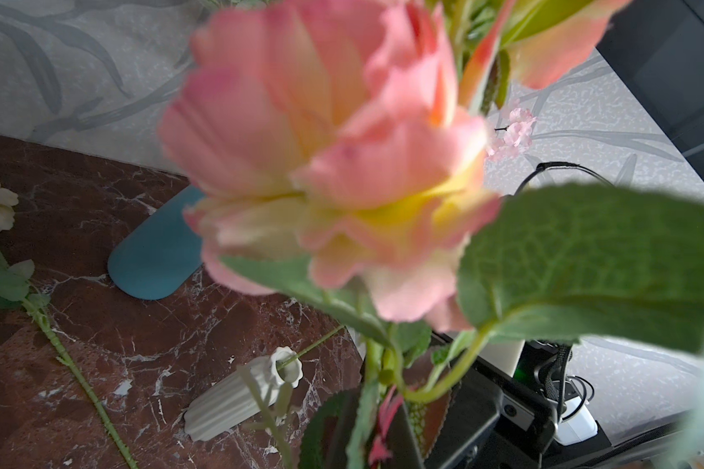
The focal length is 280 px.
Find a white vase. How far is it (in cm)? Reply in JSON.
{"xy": [225, 406], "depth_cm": 36.7}
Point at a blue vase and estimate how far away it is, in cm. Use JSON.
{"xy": [152, 262], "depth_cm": 39.2}
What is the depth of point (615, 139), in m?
0.692
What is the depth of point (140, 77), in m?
0.449
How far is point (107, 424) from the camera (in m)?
0.330
